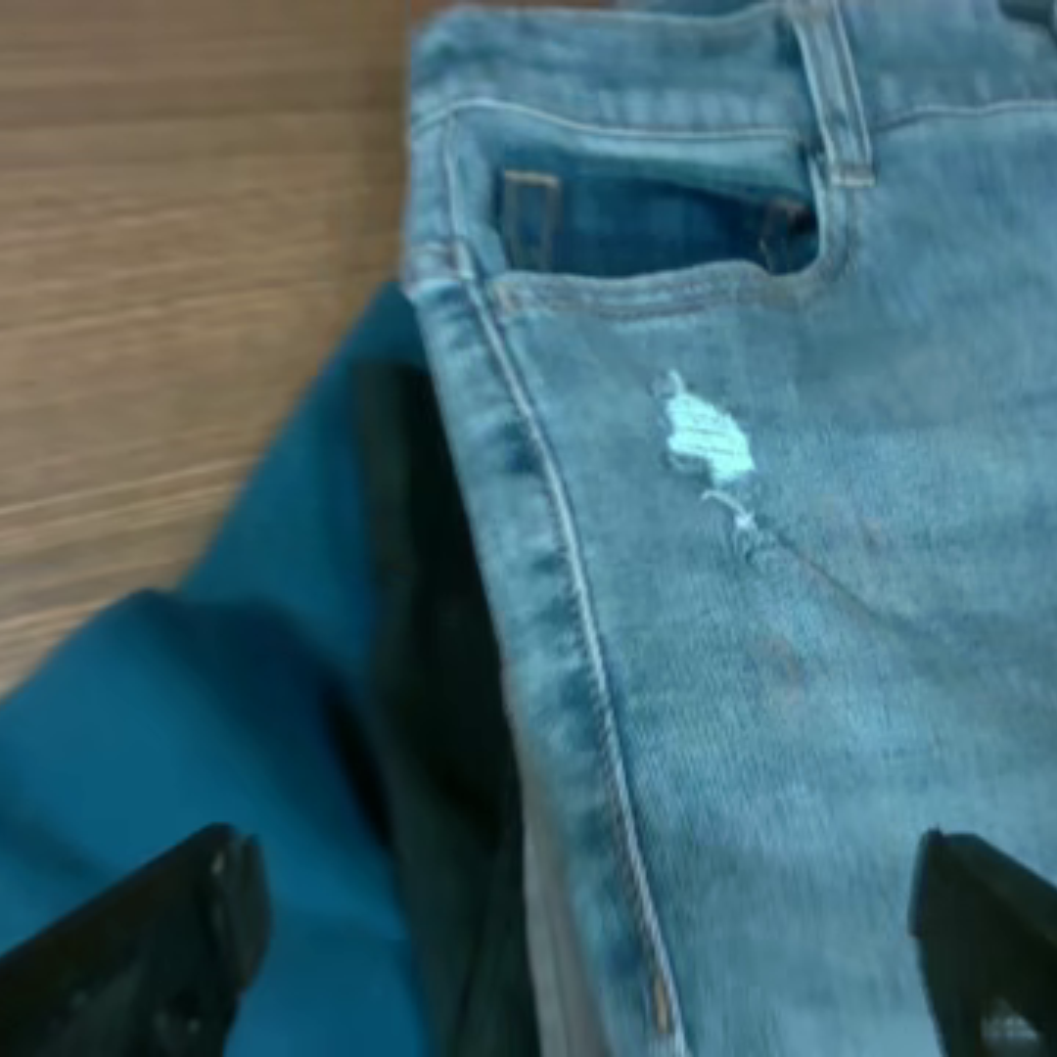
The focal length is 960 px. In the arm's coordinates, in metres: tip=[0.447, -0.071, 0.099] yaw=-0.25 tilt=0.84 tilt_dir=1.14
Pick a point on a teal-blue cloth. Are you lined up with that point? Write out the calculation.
Teal-blue cloth: at (160, 738)
Where the gripper would land if lowered straight down: (498, 894)
Gap right in the image ≈ -0.062 m
Gap up in the image ≈ 0.024 m
Image right, in the arm's axes = (cos(yaw), sin(yaw)) = (cos(-0.25), sin(-0.25)) = (0.969, -0.247)
Image up, in the arm's axes = (-sin(yaw), cos(yaw)) = (0.247, 0.969)
Move = gap right × image right + gap up × image up = -0.062 × (0.969, -0.247) + 0.024 × (0.247, 0.969) = (-0.054, 0.039) m
New position = tip + move = (0.447, -0.071) + (-0.054, 0.039) = (0.393, -0.032) m
Length of the move = √((-0.054)² + 0.039²) = 0.067 m
Lined up (within 0.02 m)? 0.067 ≥ 0.02, so no
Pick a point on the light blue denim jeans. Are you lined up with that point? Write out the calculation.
Light blue denim jeans: at (982, 324)
Where the gripper would land if lowered straight down: (498, 894)
Gap right in the image ≈ 0.103 m
Gap up in the image ≈ 0.123 m
Image right, in the arm's axes = (cos(yaw), sin(yaw)) = (cos(-0.25), sin(-0.25)) = (0.969, -0.247)
Image up, in the arm's axes = (-sin(yaw), cos(yaw)) = (0.247, 0.969)
Move = gap right × image right + gap up × image up = 0.103 × (0.969, -0.247) + 0.123 × (0.247, 0.969) = (0.130, 0.094) m
New position = tip + move = (0.447, -0.071) + (0.130, 0.094) = (0.577, 0.023) m
Length of the move = √(0.130² + 0.094²) = 0.160 m
Lined up (within 0.02 m)? 0.160 ≥ 0.02, so no
